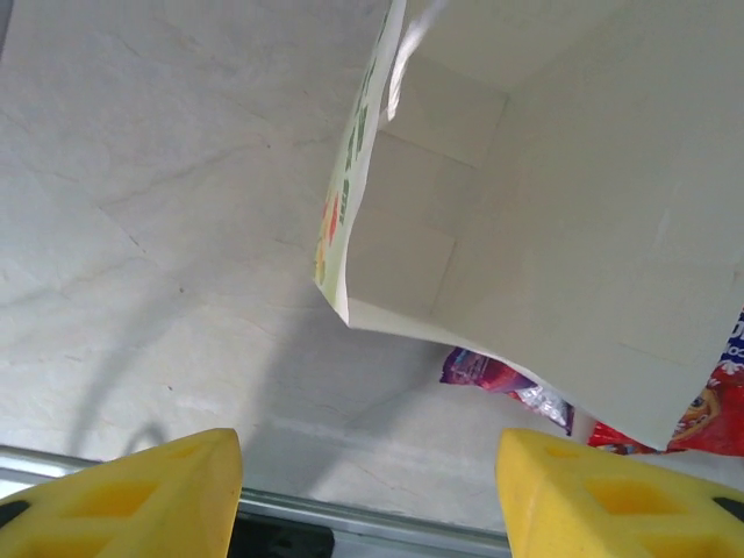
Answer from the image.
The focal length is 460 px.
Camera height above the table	39 centimetres
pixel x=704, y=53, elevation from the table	21 centimetres
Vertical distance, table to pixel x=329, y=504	0 centimetres
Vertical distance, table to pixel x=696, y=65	20 centimetres
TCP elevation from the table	30 centimetres
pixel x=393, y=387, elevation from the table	0 centimetres
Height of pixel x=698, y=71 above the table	21 centimetres
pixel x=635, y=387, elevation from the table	23 centimetres
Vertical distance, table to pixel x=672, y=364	24 centimetres
